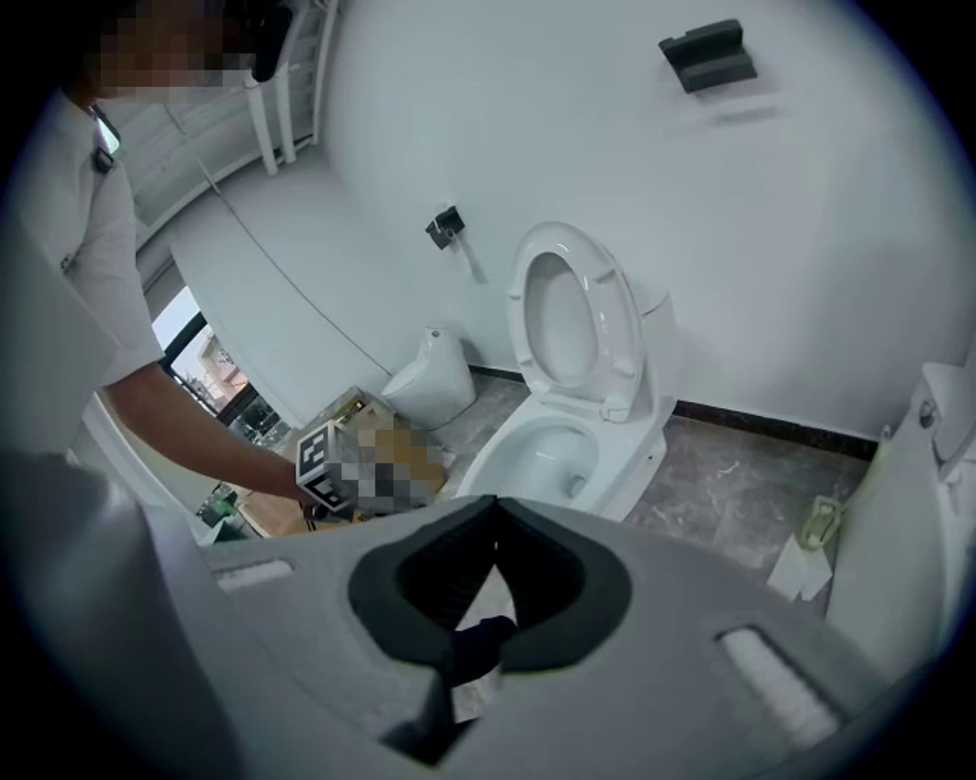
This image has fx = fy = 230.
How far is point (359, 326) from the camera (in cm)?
169.6
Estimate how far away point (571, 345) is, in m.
0.55
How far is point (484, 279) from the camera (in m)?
1.10
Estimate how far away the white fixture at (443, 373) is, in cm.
158.4
